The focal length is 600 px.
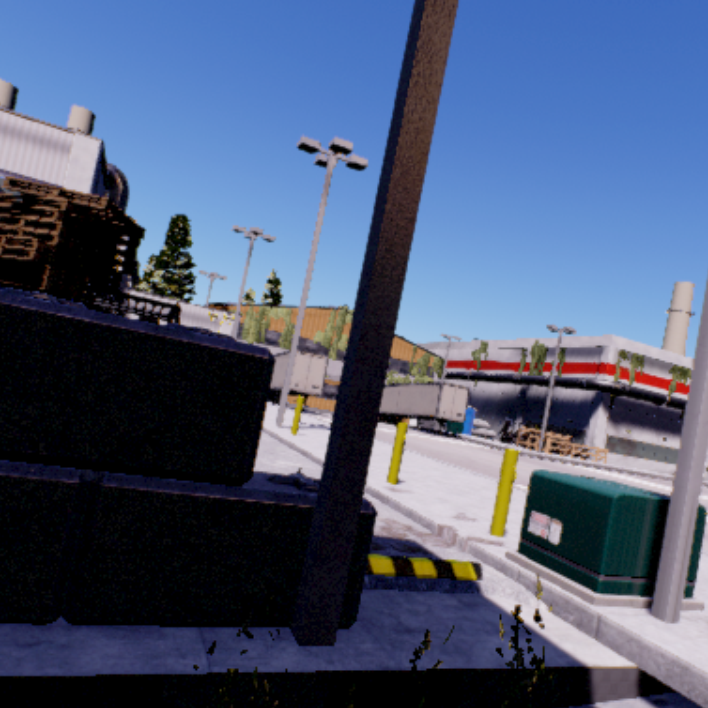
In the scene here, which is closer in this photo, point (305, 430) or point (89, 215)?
point (89, 215)

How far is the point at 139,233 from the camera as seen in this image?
45.8ft

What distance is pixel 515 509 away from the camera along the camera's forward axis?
428 inches

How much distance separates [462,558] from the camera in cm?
698

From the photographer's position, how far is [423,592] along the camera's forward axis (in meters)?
5.72

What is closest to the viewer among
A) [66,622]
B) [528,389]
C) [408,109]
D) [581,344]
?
[66,622]

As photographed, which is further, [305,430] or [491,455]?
[491,455]

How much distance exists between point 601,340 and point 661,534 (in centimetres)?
4893

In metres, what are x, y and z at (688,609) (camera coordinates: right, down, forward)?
(3.45, 2.64, 5.73)

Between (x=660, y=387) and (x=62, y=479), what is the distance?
56412 millimetres

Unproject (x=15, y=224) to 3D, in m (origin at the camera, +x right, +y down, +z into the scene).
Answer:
(-6.71, -2.56, 13.09)

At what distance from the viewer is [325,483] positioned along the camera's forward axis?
427 centimetres

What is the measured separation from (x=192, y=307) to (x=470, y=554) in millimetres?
30766

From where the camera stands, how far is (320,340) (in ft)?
195

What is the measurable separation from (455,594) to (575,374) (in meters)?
51.5

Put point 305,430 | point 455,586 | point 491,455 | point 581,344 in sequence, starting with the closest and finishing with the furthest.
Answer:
point 455,586, point 305,430, point 491,455, point 581,344

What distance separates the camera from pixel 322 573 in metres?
4.14

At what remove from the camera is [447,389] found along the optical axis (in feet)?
154

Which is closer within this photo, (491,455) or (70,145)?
(70,145)

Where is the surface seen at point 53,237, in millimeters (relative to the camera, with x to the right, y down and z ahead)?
(-5714, -2202, 12464)

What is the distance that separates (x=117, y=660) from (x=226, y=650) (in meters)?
0.64

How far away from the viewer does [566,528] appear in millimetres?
6021

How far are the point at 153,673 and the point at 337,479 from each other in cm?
156
